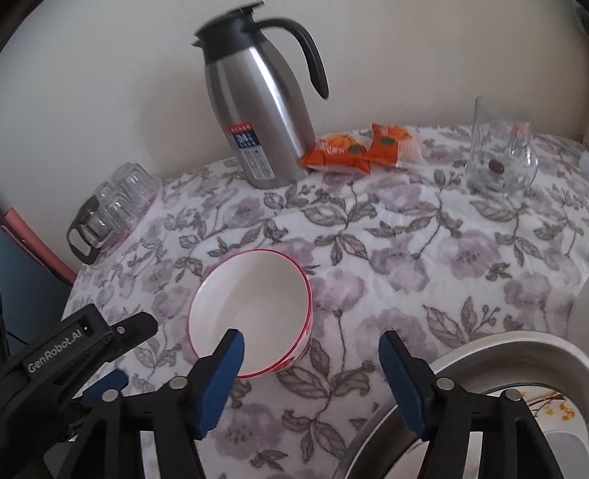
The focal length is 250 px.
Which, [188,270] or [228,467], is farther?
[188,270]

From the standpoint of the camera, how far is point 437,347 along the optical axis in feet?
0.569

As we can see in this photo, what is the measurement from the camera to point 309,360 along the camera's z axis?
205 millimetres

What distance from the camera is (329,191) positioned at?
333mm

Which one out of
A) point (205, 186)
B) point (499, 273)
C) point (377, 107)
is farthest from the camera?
point (205, 186)

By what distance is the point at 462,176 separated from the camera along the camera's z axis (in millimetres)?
279

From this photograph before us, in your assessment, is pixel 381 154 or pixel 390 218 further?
pixel 381 154

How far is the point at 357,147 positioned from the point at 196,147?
1.179 ft

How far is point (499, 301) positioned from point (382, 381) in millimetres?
137

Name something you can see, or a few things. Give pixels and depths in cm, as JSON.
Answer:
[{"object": "big round basin", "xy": [504, 346], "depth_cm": 10.9}, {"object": "red-rimmed bowl", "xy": [250, 311], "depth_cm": 25.4}]

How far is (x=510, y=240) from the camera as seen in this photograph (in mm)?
204

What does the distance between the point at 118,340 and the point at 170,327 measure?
187 mm

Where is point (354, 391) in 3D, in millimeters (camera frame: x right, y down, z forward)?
(49, 124, 175)

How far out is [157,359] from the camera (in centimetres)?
25.0

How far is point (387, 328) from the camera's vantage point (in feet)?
0.656

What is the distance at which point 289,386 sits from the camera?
0.636 feet

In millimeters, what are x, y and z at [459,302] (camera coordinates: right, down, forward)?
(152, 55, 190)

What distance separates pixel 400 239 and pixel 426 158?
0.524ft
